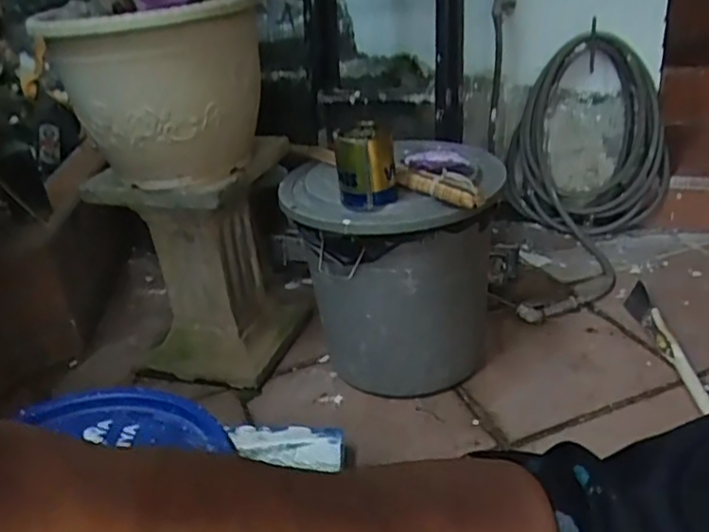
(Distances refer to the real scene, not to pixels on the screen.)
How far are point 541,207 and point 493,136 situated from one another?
0.22 metres

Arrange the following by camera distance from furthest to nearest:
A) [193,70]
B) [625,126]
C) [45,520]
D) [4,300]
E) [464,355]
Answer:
1. [625,126]
2. [4,300]
3. [464,355]
4. [193,70]
5. [45,520]

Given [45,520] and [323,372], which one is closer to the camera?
[45,520]

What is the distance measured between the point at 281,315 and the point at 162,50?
0.62 meters

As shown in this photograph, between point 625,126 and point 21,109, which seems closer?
point 625,126

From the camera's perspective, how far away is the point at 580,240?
1616 millimetres

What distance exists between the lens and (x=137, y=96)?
103.8 cm

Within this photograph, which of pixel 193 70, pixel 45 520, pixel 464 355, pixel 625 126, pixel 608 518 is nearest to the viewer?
pixel 45 520

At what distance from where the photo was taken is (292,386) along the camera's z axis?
130.2cm

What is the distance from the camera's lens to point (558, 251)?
1.61m

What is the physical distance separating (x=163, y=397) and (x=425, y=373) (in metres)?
0.60

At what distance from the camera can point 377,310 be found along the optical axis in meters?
1.12

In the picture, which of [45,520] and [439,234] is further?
[439,234]

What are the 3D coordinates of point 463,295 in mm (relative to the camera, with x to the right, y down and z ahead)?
(196, 54, 1188)

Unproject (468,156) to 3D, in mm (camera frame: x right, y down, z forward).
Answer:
(205, -198, 1191)

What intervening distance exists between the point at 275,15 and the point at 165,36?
3.002ft

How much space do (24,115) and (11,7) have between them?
1.231 ft

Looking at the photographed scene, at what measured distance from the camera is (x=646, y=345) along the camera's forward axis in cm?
127.8

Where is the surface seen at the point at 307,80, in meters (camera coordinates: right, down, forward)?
(-0.116, -0.455, 1.619)

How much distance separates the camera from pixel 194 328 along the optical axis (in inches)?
54.51

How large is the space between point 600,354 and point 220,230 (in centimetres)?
77.8

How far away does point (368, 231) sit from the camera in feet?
3.44

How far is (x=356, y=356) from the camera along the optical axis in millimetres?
1195
